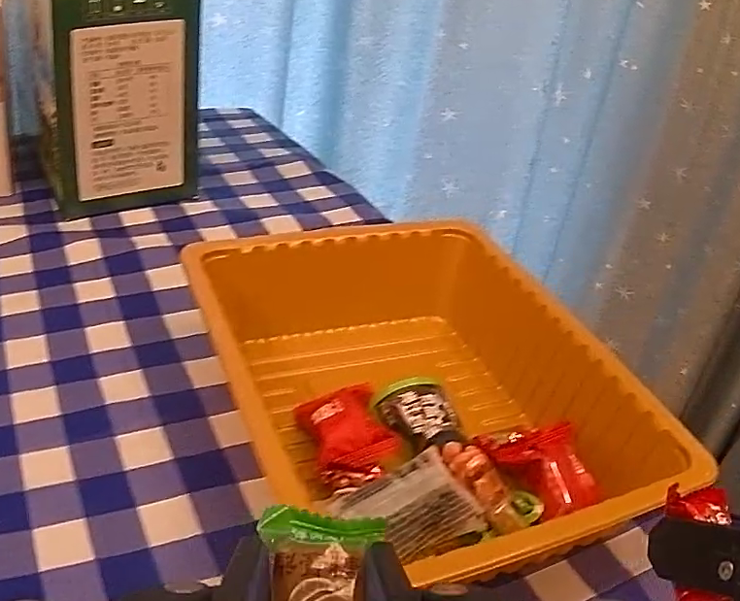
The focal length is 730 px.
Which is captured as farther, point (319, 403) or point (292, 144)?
point (292, 144)

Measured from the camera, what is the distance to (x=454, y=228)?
1.719 ft

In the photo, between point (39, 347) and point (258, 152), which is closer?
point (39, 347)

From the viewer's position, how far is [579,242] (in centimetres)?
123.4

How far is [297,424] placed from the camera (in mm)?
418

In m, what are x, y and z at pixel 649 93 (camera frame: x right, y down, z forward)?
(0.456, -0.344, 1.094)

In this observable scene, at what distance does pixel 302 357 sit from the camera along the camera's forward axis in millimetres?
474

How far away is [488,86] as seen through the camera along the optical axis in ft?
3.21

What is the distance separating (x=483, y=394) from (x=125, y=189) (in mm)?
355

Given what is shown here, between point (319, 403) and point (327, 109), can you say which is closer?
point (319, 403)

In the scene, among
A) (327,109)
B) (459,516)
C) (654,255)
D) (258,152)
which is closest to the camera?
(459,516)

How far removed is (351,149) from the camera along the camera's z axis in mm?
1020

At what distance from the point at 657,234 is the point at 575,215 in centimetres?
17.6

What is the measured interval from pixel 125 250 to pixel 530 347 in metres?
0.32

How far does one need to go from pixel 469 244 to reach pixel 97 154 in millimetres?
317

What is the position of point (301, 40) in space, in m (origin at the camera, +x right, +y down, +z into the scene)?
(-0.088, -0.353, 0.934)

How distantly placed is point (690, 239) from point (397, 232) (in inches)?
35.43

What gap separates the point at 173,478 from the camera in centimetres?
37.0

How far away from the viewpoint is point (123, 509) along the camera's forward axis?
34.7 cm

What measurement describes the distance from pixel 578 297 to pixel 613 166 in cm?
27.6

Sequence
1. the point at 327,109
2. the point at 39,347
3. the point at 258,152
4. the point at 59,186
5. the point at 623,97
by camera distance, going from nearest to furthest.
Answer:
1. the point at 39,347
2. the point at 59,186
3. the point at 258,152
4. the point at 327,109
5. the point at 623,97

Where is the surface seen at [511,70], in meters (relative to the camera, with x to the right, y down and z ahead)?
(0.198, -0.323, 0.966)

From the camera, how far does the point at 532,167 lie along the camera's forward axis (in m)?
1.05
